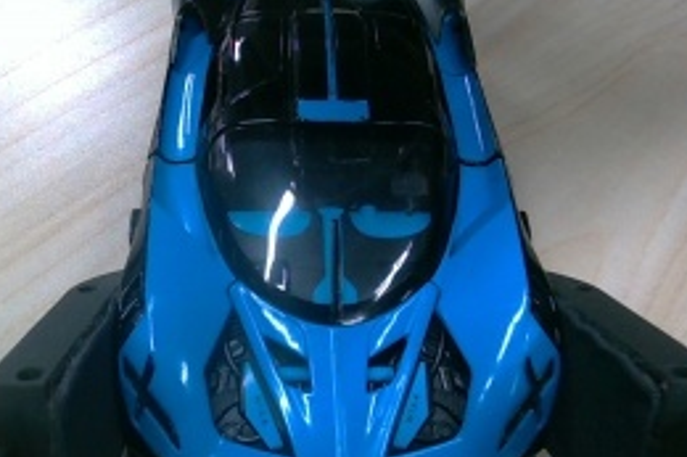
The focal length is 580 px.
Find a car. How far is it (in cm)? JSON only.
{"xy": [339, 347], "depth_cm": 7.8}
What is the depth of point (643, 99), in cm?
14.5
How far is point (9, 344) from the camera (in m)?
0.111
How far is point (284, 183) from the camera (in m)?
0.085
